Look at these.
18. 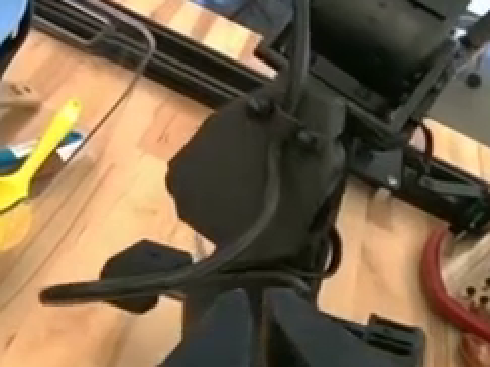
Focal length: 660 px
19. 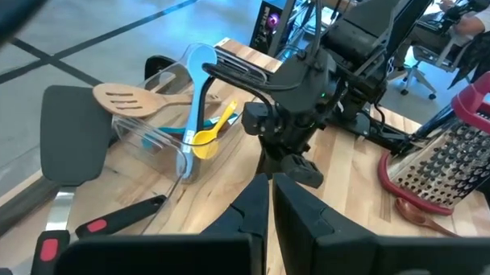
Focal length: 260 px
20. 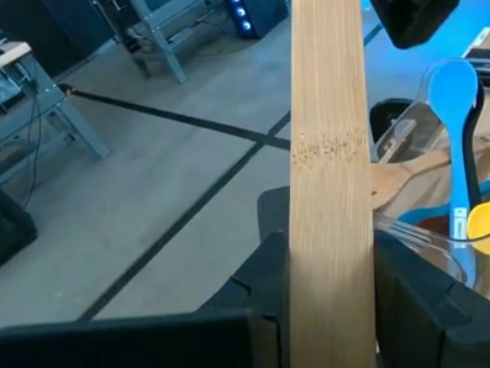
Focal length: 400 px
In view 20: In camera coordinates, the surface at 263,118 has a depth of 248.0 centimetres.
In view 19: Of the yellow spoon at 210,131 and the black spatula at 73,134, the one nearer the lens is the black spatula.
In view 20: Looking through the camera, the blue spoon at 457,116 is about 41.4 centimetres away.
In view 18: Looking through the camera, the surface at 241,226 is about 26.7 centimetres away.
